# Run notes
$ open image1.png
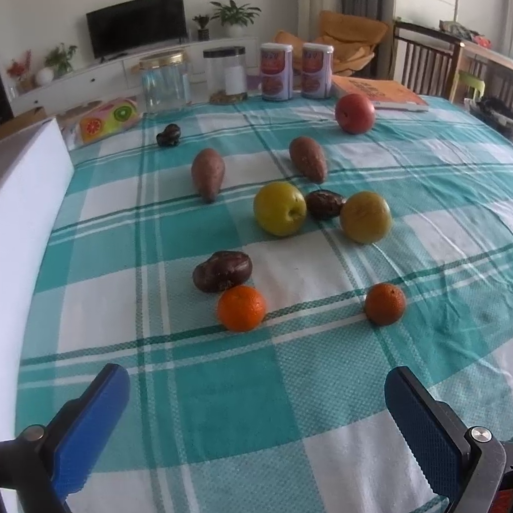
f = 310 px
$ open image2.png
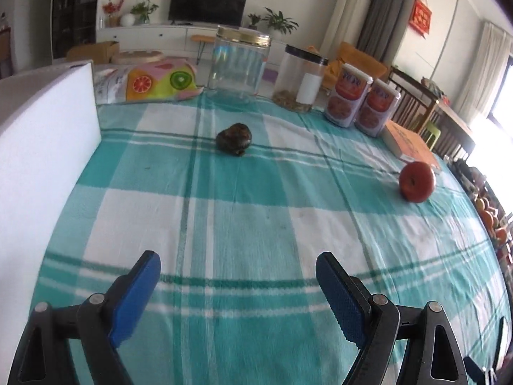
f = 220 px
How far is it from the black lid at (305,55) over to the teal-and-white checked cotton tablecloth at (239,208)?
roughly 299 millimetres
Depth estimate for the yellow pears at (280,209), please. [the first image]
roughly 264 millimetres
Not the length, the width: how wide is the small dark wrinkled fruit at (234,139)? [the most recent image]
roughly 41 millimetres
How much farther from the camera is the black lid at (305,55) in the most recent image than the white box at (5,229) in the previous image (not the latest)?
94 millimetres
